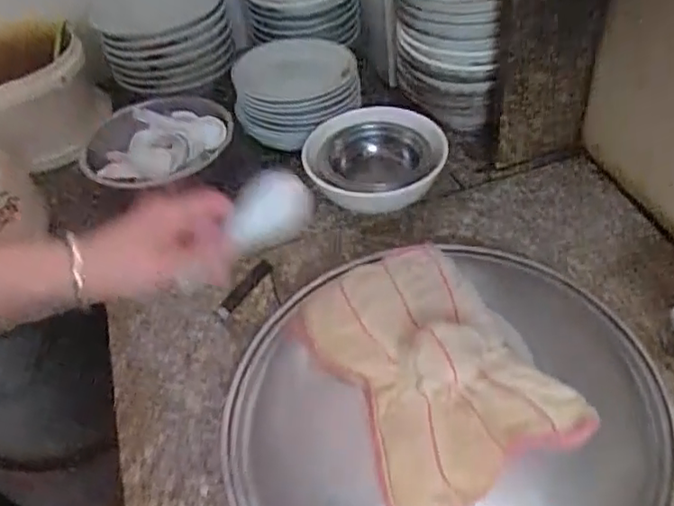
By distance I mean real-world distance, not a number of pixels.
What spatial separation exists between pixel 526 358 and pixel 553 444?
93 mm

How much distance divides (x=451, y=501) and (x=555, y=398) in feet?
0.38

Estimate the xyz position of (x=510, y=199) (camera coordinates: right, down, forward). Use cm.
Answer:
(23.2, -7.1, 83.5)

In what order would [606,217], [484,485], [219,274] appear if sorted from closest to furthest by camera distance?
[484,485] → [219,274] → [606,217]

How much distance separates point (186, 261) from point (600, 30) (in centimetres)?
53.6

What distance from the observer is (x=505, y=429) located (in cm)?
47.2

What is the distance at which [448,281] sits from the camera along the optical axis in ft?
1.93

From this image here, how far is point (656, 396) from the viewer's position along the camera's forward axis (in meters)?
0.56

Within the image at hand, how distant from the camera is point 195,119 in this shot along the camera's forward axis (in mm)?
890

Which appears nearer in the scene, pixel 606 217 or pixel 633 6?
pixel 633 6

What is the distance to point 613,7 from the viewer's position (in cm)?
65.9

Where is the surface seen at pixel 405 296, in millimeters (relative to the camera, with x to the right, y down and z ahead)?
(63, 40, 586)

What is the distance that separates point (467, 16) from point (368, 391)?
0.48 m

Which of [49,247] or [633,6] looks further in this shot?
[633,6]

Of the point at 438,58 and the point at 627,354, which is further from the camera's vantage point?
the point at 438,58

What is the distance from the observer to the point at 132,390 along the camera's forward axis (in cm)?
65.3

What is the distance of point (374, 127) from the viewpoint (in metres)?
0.85

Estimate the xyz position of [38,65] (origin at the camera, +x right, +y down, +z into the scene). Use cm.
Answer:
(-44.3, -27.9, 97.7)

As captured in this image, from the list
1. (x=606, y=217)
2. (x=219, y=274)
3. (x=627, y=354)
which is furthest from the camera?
(x=606, y=217)

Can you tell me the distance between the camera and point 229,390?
648 mm

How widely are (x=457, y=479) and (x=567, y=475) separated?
0.265 feet

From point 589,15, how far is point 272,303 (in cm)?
47.1

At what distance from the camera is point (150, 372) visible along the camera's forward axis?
0.68 metres
